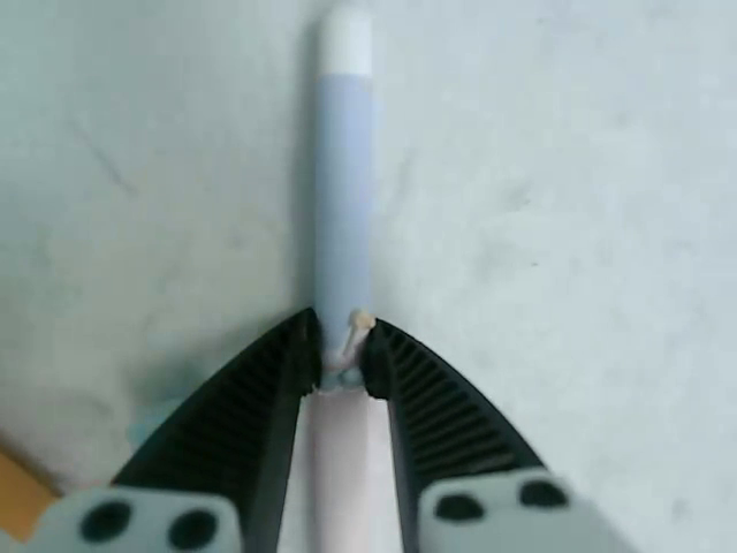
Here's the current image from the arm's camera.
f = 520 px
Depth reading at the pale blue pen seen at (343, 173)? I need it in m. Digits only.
0.119

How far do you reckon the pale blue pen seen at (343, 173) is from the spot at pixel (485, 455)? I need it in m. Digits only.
0.068

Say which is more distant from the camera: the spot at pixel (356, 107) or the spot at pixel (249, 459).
spot at pixel (356, 107)

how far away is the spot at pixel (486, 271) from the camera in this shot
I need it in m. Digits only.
0.128

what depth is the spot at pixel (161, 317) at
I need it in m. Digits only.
0.125

